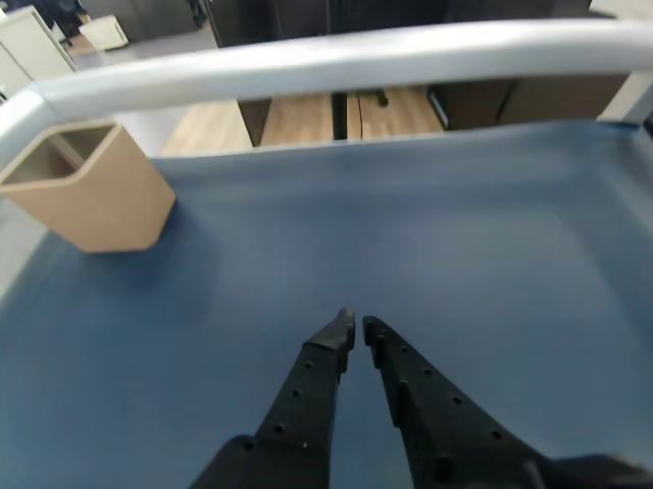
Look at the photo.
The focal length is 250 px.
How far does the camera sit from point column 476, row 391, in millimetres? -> approx. 229 mm
